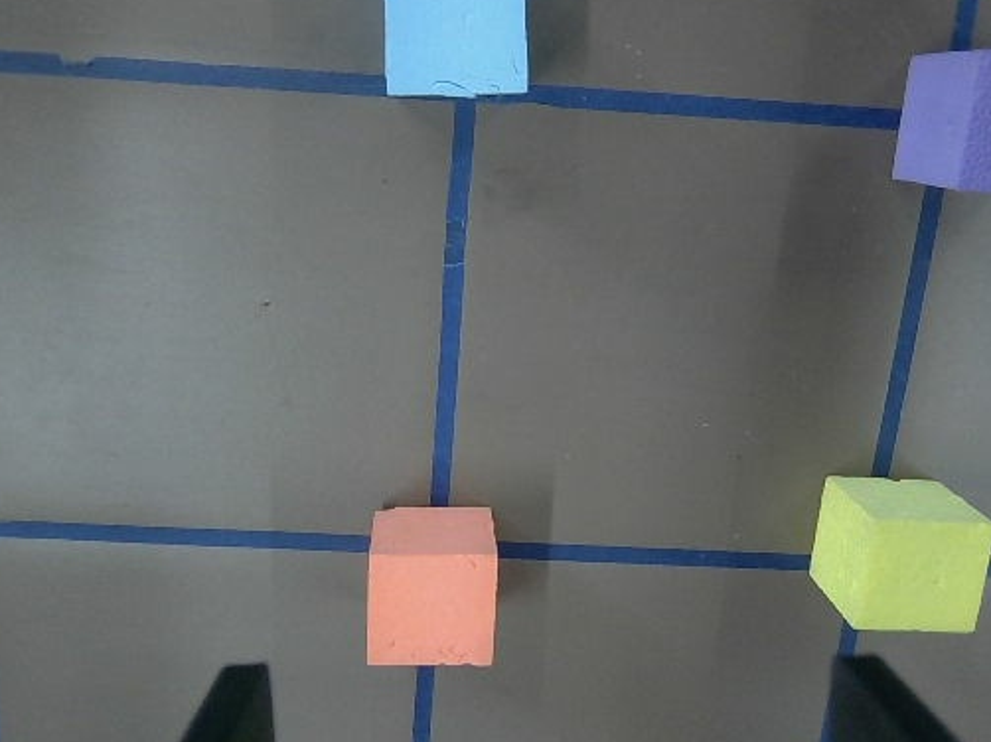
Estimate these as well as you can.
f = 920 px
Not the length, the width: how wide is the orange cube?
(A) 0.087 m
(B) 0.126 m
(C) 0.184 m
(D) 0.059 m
D
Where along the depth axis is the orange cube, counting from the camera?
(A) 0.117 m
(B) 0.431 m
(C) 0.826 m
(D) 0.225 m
B
